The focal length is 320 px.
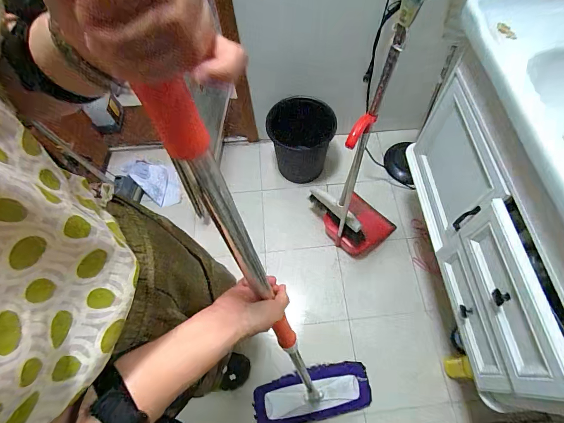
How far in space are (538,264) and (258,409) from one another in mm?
928

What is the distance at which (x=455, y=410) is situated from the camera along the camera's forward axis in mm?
1051

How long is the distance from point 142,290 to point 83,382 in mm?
118

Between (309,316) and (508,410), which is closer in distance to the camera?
(508,410)

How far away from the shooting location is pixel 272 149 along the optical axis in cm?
148.7

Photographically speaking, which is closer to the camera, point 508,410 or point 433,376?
point 508,410

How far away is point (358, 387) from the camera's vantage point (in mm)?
1064

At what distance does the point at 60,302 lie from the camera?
25.6cm

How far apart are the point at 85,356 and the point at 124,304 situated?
1.82 inches

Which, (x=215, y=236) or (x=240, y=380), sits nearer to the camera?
(x=240, y=380)

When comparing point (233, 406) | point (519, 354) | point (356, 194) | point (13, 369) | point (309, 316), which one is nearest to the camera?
point (13, 369)

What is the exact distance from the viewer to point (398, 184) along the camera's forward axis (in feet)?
4.813

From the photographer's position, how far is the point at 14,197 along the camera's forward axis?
0.662ft

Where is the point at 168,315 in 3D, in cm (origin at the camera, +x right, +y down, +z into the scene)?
(-14.1, 13.0, 41.3)

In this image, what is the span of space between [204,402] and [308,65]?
1473 millimetres

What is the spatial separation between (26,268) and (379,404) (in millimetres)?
1165

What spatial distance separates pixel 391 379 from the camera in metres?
1.114

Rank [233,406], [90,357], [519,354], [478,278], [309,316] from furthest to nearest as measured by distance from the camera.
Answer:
[309,316] > [233,406] > [478,278] > [519,354] > [90,357]

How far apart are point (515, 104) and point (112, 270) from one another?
90.9 centimetres

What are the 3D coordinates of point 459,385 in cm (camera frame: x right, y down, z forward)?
(62.8, 61.0, 109.3)

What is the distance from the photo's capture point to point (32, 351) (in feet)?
0.729

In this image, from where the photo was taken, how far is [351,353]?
1138 millimetres

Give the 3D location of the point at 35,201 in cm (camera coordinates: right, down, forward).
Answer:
(-15.7, -0.7, 21.3)
